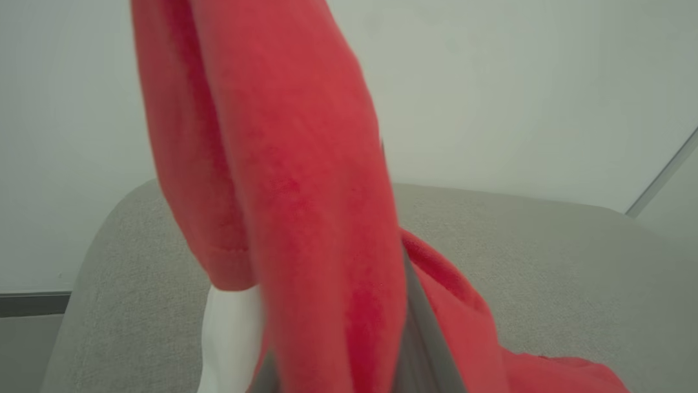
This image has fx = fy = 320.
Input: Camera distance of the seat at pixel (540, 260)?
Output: about 33.4 centimeters
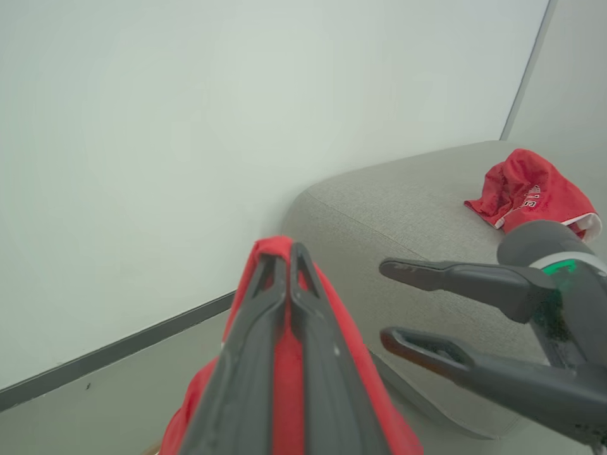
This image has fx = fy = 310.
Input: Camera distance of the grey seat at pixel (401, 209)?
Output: about 57.6 centimeters
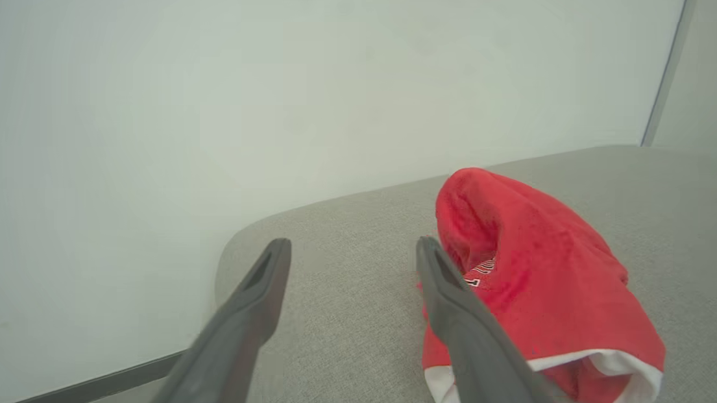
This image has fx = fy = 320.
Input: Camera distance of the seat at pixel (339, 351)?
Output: about 24.1 centimeters
